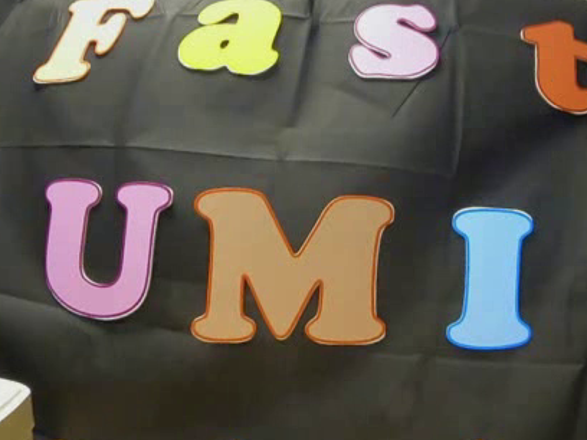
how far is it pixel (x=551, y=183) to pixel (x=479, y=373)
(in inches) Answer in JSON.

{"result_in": 16.2}

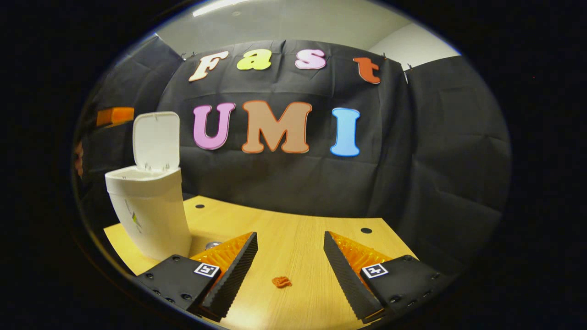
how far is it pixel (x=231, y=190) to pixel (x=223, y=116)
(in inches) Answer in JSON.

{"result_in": 18.9}

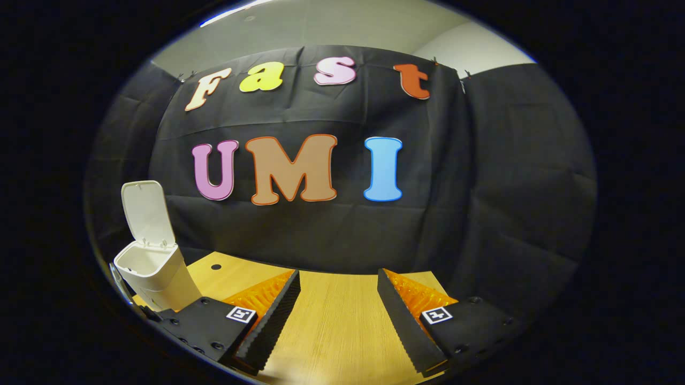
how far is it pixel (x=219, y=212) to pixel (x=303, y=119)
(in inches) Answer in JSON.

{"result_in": 25.6}

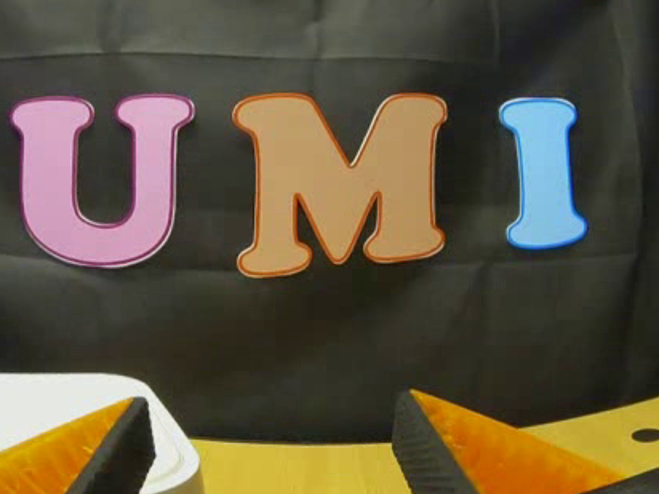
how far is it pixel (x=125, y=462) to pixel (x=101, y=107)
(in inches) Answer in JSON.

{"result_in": 28.9}

